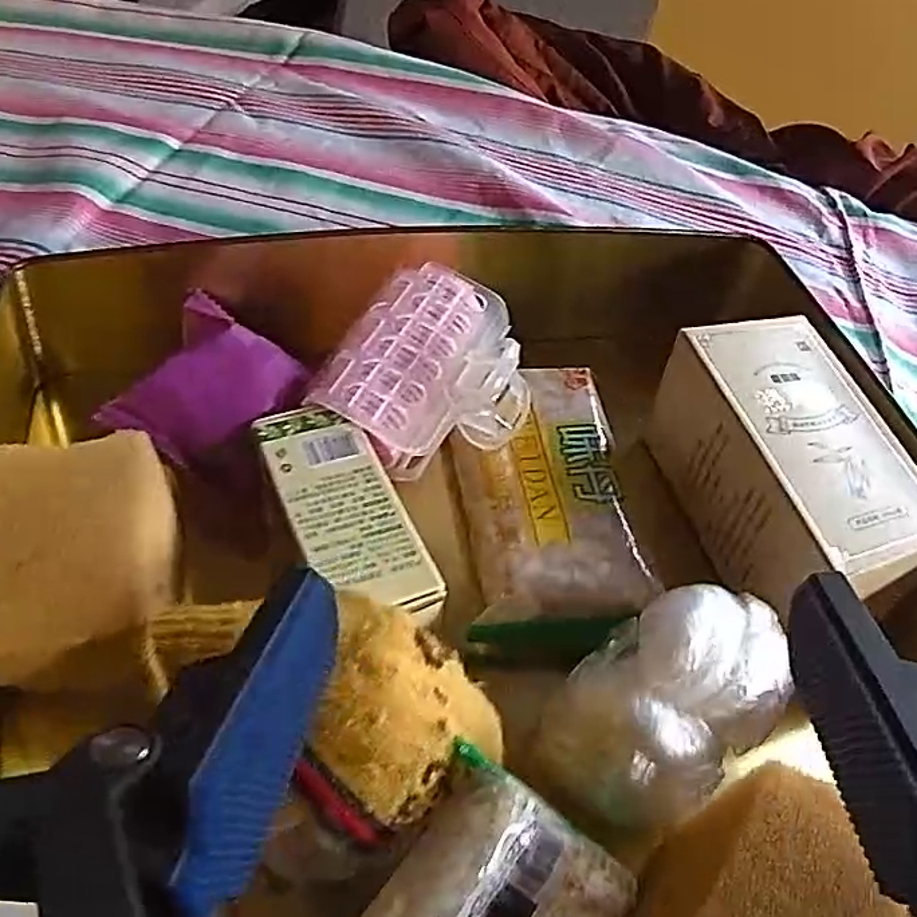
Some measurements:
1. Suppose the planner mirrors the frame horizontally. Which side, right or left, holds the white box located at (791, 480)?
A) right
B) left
B
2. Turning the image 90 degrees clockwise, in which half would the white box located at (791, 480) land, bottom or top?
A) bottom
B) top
A
